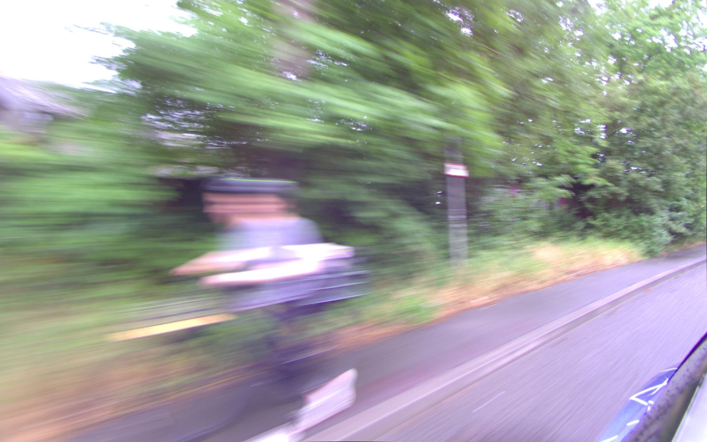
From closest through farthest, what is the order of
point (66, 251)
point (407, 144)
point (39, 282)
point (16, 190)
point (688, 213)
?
point (16, 190), point (39, 282), point (66, 251), point (407, 144), point (688, 213)

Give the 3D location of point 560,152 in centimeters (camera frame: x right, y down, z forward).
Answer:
(680, -198, 1174)

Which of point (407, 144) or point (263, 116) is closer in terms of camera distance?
point (263, 116)

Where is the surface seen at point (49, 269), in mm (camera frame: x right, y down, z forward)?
(-3390, 569, 4136)

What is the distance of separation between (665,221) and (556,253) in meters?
7.15

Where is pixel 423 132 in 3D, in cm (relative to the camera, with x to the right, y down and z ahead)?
(97, -106, 476)

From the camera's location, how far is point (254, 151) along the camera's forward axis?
4681mm

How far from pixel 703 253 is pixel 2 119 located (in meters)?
22.2

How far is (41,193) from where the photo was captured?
9.76 feet

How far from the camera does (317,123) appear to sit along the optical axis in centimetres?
350

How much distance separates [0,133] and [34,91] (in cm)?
516

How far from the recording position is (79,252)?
13.3ft

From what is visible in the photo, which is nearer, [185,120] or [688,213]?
[185,120]

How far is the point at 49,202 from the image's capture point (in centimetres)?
302

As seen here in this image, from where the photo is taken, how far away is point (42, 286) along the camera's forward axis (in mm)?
3921

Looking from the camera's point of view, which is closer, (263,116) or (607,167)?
(263,116)

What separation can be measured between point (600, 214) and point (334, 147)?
43.7 feet

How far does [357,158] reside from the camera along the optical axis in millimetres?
5605

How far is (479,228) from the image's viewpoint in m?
9.76

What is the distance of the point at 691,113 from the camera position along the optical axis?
41.3 feet

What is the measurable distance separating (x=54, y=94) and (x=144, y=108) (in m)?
1.45

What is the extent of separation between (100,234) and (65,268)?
49 centimetres

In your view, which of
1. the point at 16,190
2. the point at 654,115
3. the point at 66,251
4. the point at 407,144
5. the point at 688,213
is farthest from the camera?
the point at 688,213
